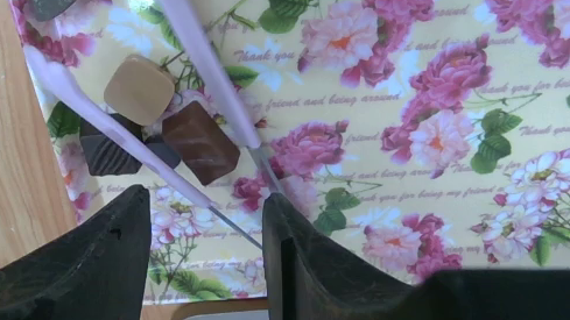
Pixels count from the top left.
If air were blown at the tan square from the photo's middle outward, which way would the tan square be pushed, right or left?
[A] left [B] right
[A]

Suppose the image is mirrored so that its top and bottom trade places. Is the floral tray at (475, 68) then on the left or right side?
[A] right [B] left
[A]

